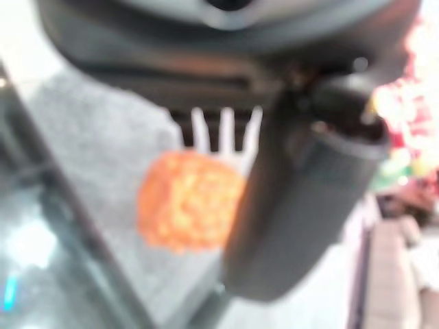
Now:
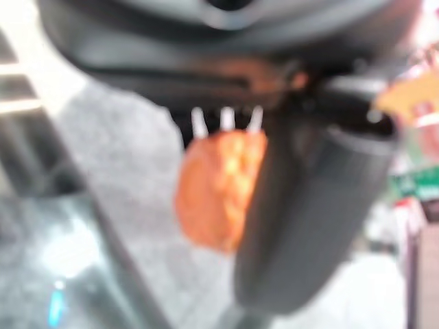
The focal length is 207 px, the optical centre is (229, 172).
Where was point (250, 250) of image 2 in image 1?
moved
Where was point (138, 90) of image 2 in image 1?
on the gripper
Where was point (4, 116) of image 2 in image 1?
out of view
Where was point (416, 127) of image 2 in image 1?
hidden
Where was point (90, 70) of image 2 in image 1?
on the gripper
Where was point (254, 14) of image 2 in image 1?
on the gripper
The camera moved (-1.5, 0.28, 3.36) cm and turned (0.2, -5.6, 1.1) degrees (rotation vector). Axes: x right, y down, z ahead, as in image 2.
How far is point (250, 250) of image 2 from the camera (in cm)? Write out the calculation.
Same point in image 1: it moved, so can't triangulate
Depth ≈ 7.1 cm
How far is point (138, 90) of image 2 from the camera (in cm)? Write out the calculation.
Same point in image 1: it moves with the camera, so can't triangulate
Depth ≈ 5.7 cm
